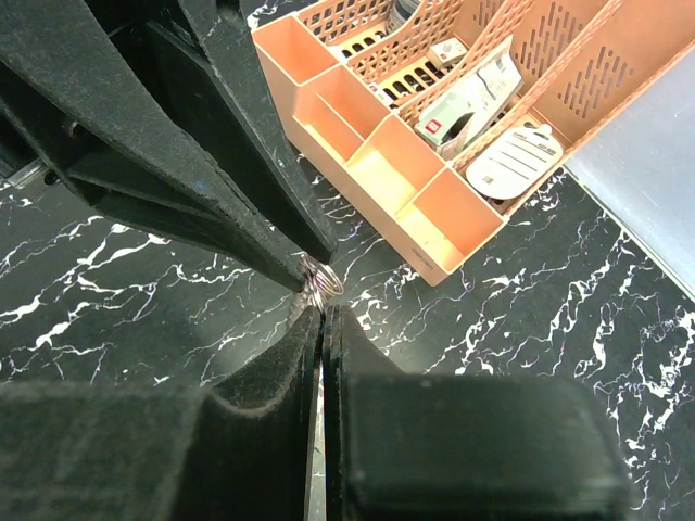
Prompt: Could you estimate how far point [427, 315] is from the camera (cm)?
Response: approx. 46.6 cm

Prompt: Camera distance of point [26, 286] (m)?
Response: approx. 0.386 m

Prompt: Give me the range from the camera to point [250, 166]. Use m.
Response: approx. 0.133 m

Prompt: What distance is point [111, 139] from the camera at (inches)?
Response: approx. 3.8 in

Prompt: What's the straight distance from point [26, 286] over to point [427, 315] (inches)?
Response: approx. 15.4 in

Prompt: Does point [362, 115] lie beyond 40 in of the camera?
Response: no

